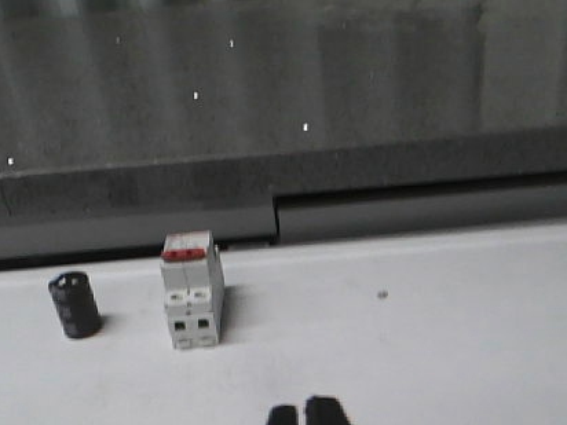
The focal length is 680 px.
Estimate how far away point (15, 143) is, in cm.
63.4
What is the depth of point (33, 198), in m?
0.583
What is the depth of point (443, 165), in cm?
58.0
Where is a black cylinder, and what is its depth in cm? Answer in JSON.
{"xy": [72, 292], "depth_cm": 51.6}
